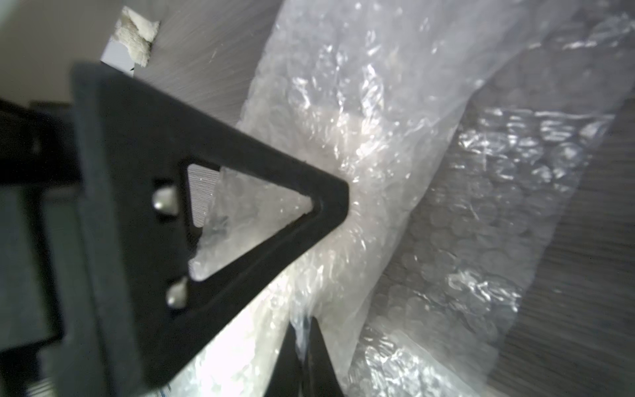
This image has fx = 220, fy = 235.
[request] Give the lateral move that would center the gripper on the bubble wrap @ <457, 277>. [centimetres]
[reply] For the bubble wrap @ <457, 277>: 7.1 cm right.
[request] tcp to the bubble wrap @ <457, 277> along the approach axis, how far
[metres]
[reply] It's 0.017 m.
